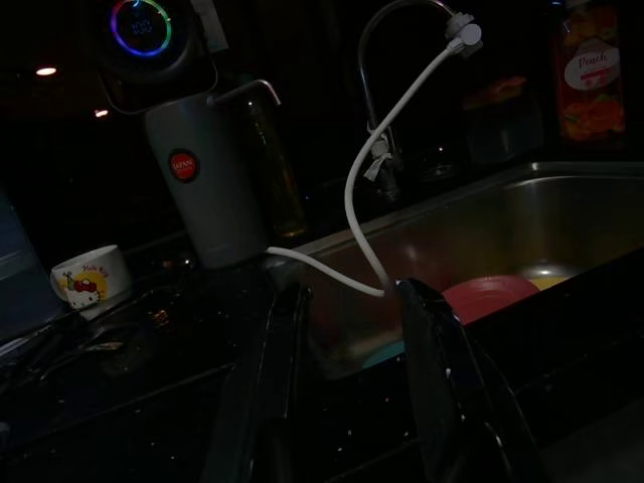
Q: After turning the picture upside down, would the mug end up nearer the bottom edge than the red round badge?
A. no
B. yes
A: A. no
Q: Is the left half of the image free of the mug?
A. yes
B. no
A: B. no
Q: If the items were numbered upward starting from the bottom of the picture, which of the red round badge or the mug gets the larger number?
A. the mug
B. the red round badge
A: B. the red round badge
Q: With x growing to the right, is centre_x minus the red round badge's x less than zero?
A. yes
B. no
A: B. no
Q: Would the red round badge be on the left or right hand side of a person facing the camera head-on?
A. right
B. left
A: A. right
